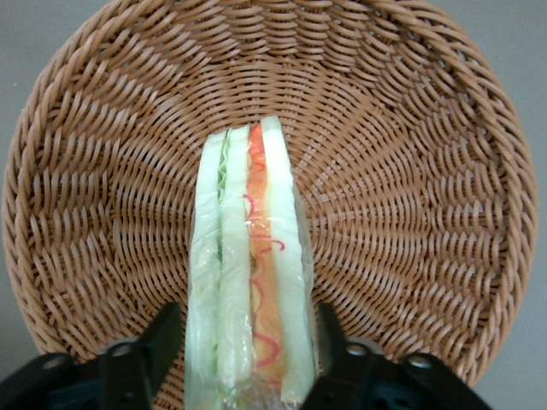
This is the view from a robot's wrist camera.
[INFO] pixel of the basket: [427, 171]
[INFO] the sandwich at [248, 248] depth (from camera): 0.139 m
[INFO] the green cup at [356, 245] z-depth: green cup not found
